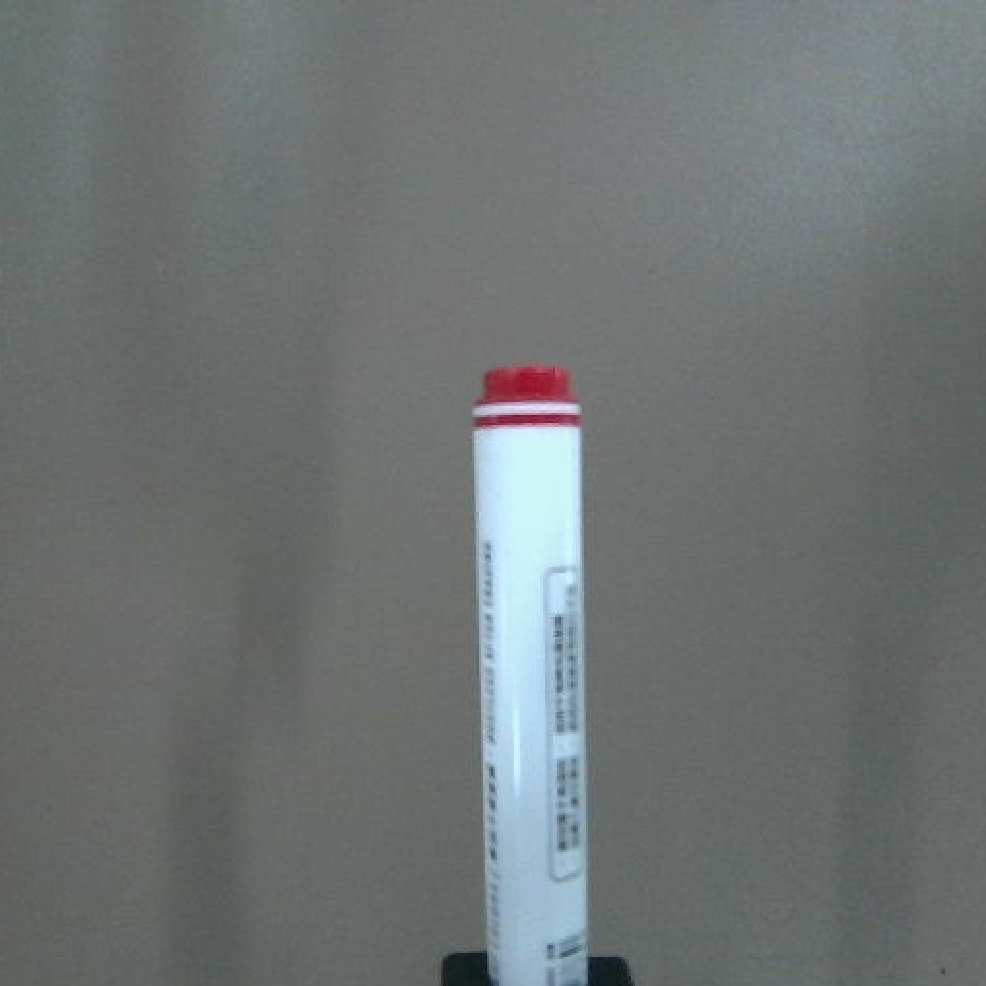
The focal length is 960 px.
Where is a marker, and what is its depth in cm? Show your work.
Pixel: (529, 413)
Opposite edges: (481, 678), (582, 677)
Span in pixels = sqrt((582 - 481)^2 + (678 - 677)^2) = 101 px
Physical span: about 1.3 cm
Distance = focal length * physical span / span in pixels = 960 * 1.3 / 101 = 12.4 cm
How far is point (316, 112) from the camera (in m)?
0.257
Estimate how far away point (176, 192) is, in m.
0.253
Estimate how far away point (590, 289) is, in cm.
26.1
